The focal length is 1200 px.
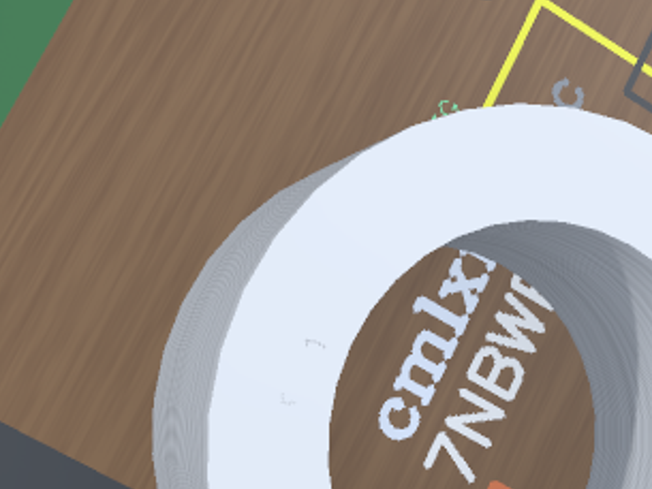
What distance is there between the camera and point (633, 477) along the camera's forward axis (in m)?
0.243

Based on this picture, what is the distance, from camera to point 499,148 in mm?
205

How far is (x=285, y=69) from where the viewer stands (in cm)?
24.5

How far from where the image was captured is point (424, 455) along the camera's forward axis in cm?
24.7

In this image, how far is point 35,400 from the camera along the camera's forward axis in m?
0.223

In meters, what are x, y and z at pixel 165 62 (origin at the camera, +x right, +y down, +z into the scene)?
(-0.032, -0.036, 0.237)

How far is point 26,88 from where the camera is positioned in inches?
8.97

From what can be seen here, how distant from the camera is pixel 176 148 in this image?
0.775ft

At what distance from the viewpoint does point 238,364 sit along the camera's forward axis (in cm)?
18.7

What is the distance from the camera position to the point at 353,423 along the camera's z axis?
24.3 centimetres

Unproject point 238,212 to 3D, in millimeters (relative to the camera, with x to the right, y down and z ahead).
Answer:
(-17, -6, 239)

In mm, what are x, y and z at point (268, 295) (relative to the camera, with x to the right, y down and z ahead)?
(-9, 8, 190)
